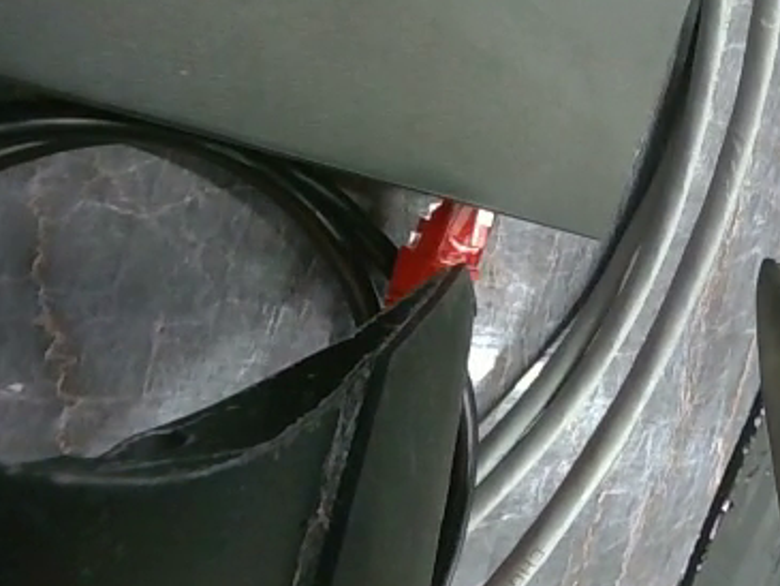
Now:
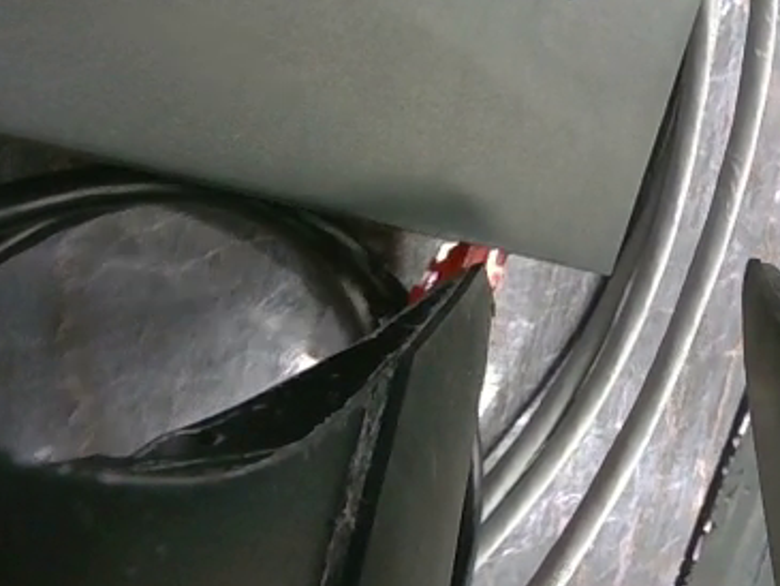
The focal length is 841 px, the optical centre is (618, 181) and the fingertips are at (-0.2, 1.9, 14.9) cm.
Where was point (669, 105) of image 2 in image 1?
[673, 69]
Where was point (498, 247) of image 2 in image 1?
[476, 206]
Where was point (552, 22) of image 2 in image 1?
out of view
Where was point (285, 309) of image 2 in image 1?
[267, 258]
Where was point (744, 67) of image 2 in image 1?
[750, 37]
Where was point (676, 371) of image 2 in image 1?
[690, 345]
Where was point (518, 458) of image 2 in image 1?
[516, 423]
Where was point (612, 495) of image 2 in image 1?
[621, 466]
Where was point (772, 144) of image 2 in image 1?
out of view
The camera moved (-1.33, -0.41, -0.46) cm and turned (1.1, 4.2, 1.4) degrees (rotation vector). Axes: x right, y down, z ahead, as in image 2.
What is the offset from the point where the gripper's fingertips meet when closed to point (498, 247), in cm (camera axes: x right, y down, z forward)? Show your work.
Match in image 1: (476, 206)
Lens distortion: small
Without the rotation = (476, 206) rotated by (-1.1, -4.2, -1.4) degrees = (412, 227)
Disparity in x = 412 - 498 = -86 px
Pixels from centre = 412 - 618 = -206 px
Depth = (focal length × move right - pixels from centre × move ahead) / disparity = (841 × (-1.33) - (-206) × (-0.46)) / (-86) = (-1118.53 - 94.76) / (-86) = -1213.29 / (-86) = 14.1 cm
Right of the camera = (x - centre x) × depth / focal length = (498 - 618) × 14.1 / 841 = -2.0 cm
Down from the camera = (y - centre y) × depth / focal length = (247 - 181) × 14.1 / 841 = 1.1 cm
From the fingertips = (right, down, depth) - fingertips = (-2.0, 1.1, 14.1) - (-0.2, 1.9, 14.9) = (-1.8, -0.8, -0.8) cm
Between the fingers? maybe
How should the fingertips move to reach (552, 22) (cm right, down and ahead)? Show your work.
Match in image 1: out of view, so can't triangulate
Depth ≈ 14.0 cm
Right of the camera = (x - centre x) × depth / focal length = (552 - 618) × 14.0 / 841 = -1.1 cm
Down from the camera = (y - centre y) × depth / focal length = (22 - 181) × 14.0 / 841 = -2.6 cm
From the fingertips = (right, down, depth) - fingertips = (-1.1, -2.6, 14.0) - (-0.2, 1.9, 14.9) = (-0.9, -4.5, -0.9) cm
Between the fingers? no
